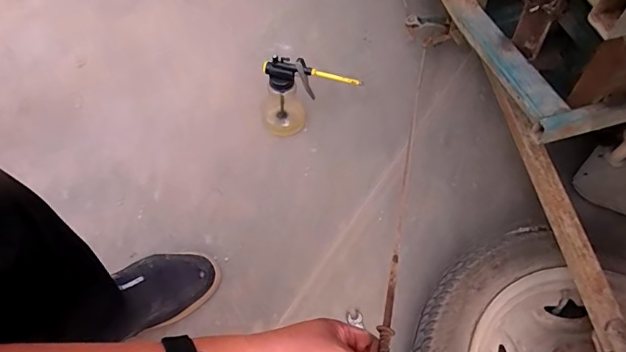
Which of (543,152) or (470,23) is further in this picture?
(470,23)

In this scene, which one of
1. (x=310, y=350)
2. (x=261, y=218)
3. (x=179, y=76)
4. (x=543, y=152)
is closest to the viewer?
(x=310, y=350)

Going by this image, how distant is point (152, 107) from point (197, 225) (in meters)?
0.27

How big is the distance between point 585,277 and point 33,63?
3.308 ft

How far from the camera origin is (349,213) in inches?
26.98

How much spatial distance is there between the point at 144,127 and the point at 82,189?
0.15 metres

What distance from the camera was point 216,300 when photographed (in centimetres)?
62.8

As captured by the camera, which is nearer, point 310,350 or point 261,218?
point 310,350

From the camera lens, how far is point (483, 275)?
1.849 ft

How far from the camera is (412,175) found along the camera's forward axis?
0.70 meters

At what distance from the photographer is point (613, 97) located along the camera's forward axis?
47.0cm

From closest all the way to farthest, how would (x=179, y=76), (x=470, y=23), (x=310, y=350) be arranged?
(x=310, y=350), (x=470, y=23), (x=179, y=76)

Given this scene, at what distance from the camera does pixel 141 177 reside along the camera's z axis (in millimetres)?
716

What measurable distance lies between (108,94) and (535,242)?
31.34 inches

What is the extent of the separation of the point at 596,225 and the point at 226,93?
2.297ft

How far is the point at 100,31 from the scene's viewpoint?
886 millimetres

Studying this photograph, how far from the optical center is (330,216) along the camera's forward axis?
0.68 m

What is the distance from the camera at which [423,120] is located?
752mm

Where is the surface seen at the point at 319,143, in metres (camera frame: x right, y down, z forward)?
(0.011, -0.059, 0.744)

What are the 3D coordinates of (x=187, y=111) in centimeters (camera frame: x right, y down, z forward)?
(-23.7, -12.2, 78.3)

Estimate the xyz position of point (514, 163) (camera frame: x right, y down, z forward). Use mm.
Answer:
(342, -21, 705)

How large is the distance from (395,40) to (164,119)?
18.29 inches

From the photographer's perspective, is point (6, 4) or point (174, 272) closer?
point (174, 272)
